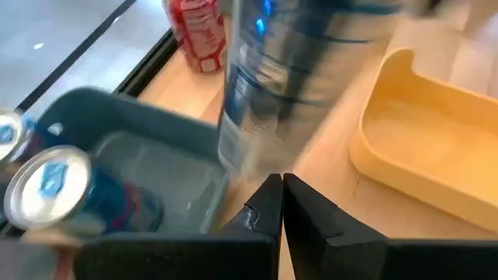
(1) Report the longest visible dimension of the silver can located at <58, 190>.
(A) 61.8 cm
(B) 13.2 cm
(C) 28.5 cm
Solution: (B)
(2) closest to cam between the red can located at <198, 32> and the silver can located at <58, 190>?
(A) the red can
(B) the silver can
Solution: (B)
